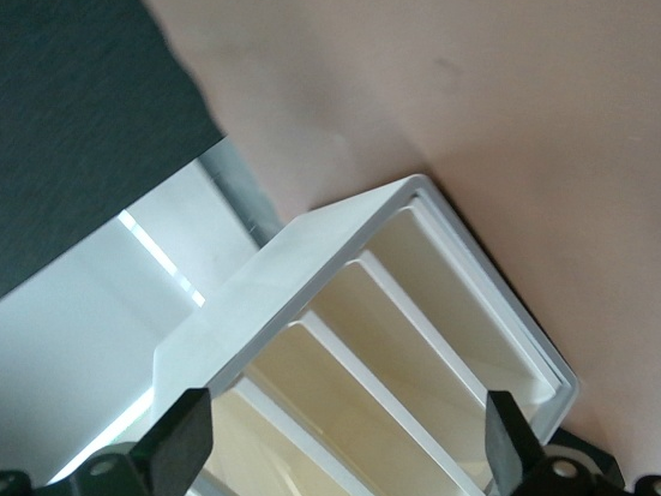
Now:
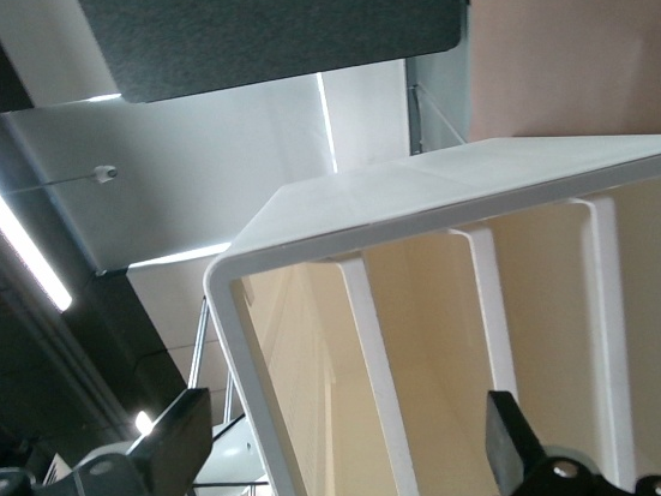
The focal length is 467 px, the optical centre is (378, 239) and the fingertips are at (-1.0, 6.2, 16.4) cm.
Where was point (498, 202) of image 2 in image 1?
[306, 291]
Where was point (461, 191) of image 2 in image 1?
[282, 297]
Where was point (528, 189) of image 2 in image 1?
[318, 274]
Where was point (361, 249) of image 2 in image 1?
[241, 370]
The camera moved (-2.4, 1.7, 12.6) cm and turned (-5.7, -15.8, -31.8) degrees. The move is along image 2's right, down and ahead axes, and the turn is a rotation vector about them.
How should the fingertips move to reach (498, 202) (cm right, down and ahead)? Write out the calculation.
Match in image 1: (306, 291)
Lens distortion: small
With the camera's turn undone = (306, 291) rotated by (5.7, 15.8, 31.8) degrees = (425, 236)
Disparity in x = 425 - 498 = -73 px
Pixels from centre = 425 - 378 = 47 px
Depth = (focal length × move right - pixels from centre × move ahead) / disparity = (467 × (-2.4) - 47 × 12.6) / (-73) = (-1120.8 - 592.2) / (-73) = -1713 / (-73) = 23.5 cm
Right of the camera = (x - centre x) × depth / focal length = (498 - 378) × 23.5 / 467 = 6.0 cm
Down from the camera = (y - centre y) × depth / focal length = (202 - 239) × 23.5 / 467 = -1.9 cm
Offset = (right, down, depth) - fingertips = (6.0, -1.9, 23.5) - (-1.0, 6.2, 16.4) = (7.0, -8.1, 7.1) cm
Between the fingers? no
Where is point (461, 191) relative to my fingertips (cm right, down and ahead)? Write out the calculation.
Match in image 1: (282, 297)
Lens distortion: small
With the camera's turn undone = (282, 297) rotated by (5.7, 15.8, 31.8) degrees = (403, 228)
Disparity in x = 403 - 461 = -58 px
Pixels from centre = 403 - 378 = 25 px
Depth = (focal length × move right - pixels from centre × move ahead) / disparity = (467 × (-2.4) - 25 × 12.6) / (-58) = (-1120.8 - 315) / (-58) = -1435.8 / (-58) = 24.8 cm
Right of the camera = (x - centre x) × depth / focal length = (461 - 378) × 24.8 / 467 = 4.4 cm
Down from the camera = (y - centre y) × depth / focal length = (191 - 239) × 24.8 / 467 = -2.5 cm
Offset = (right, down, depth) - fingertips = (4.4, -2.5, 24.8) - (-1.0, 6.2, 16.4) = (5.4, -8.7, 8.4) cm
Between the fingers? no
